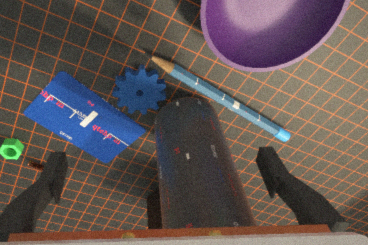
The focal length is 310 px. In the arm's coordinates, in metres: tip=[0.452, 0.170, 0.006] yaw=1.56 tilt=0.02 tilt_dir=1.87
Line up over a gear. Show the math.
Gear: at (137, 83)
Spot straight below the gripper: (155, 86)
Gap right in the image: about -0.013 m
Gap up in the image: about 0.002 m
Image right, in the arm's axes = (cos(yaw), sin(yaw)) = (cos(1.56), sin(1.56)) = (0.011, 1.000)
Image up, in the arm's axes = (-sin(yaw), cos(yaw)) = (-1.000, 0.011)
Move = gap right * image right + gap up * image up = -0.013 * (0.011, 1.000) + 0.002 * (-1.000, 0.011) = (-0.002, -0.013) m
Goal = tip + move = (0.452, 0.170) + (-0.002, -0.013) = (0.450, 0.157) m
Distance to move = sqrt((-0.002)^2 + (-0.013)^2) = 0.013 m
Lined up to begin with (within 0.02 m)? 0.013 < 0.02, so yes
